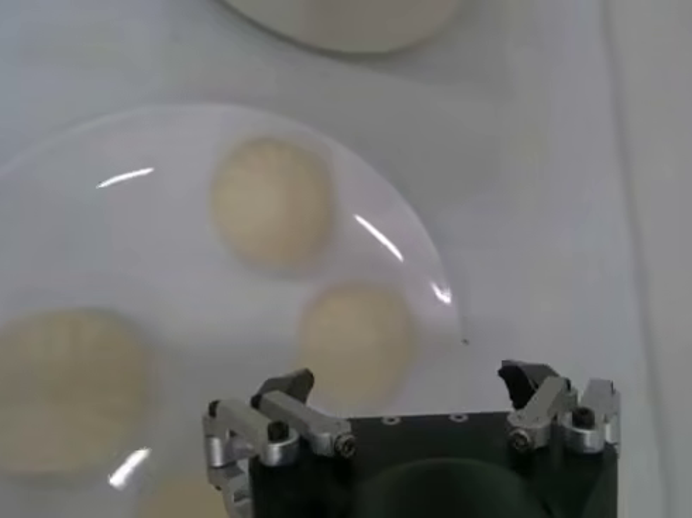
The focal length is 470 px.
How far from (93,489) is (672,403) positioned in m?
0.496

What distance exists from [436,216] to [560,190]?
0.152 meters

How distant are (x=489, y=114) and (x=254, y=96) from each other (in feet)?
0.724

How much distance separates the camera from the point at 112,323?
0.923 feet

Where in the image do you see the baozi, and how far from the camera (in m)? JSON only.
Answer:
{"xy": [355, 337], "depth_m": 0.330}

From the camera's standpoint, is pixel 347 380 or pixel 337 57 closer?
pixel 347 380

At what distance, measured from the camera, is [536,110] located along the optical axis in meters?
0.459

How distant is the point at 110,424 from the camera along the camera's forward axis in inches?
10.70

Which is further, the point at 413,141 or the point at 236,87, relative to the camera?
the point at 413,141

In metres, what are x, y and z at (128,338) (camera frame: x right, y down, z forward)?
(-0.127, 0.047, 0.283)

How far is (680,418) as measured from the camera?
432mm

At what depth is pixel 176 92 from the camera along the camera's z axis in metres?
0.333

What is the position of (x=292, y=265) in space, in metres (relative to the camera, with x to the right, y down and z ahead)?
(-0.036, 0.004, 0.325)

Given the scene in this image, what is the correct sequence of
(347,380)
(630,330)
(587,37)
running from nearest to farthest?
(347,380) < (630,330) < (587,37)

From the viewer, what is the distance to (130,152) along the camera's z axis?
0.292 metres

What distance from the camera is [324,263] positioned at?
1.089 feet

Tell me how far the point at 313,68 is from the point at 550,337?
306mm

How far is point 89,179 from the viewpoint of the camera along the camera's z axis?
0.283 m
